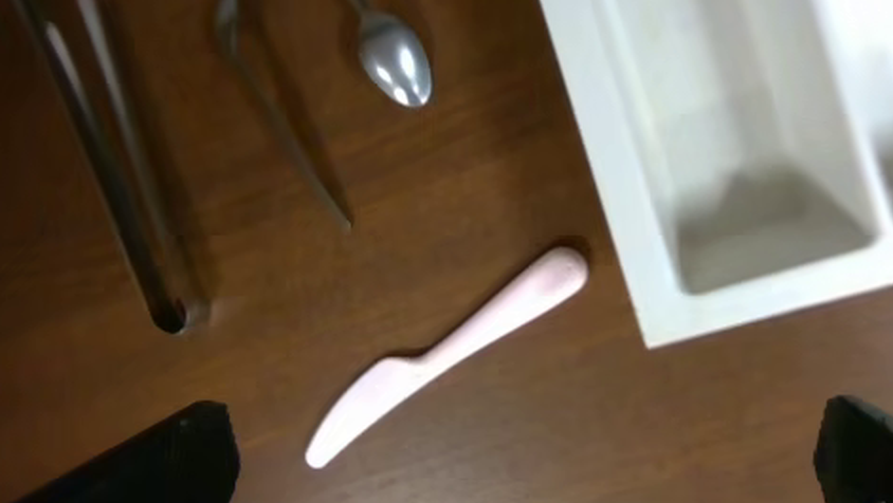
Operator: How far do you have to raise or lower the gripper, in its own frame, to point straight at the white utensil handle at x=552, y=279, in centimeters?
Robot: Down: 7.7cm.
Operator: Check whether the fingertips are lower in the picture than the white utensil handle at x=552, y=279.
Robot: Yes.
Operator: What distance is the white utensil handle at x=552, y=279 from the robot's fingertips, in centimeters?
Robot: 18.3cm.
